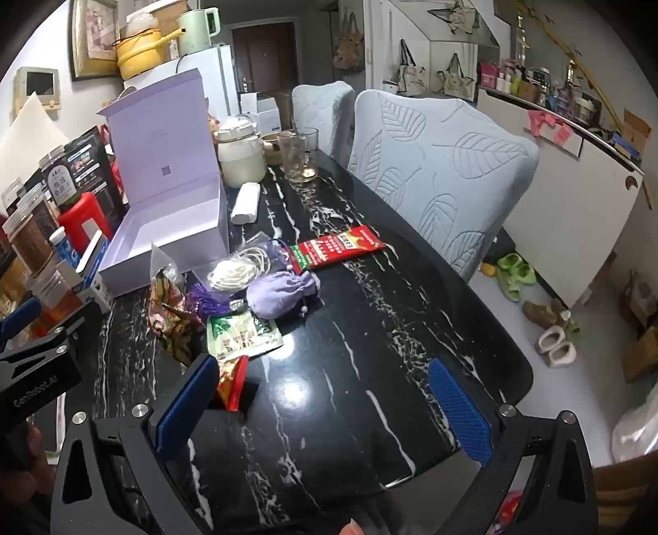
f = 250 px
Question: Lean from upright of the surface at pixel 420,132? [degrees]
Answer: 32

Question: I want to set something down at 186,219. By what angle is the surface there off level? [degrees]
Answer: 2

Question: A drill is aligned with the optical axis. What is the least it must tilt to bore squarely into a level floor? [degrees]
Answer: 46

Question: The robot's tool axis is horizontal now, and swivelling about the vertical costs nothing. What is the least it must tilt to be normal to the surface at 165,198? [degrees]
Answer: 6

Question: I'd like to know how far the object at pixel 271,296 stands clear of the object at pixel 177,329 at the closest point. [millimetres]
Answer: 61

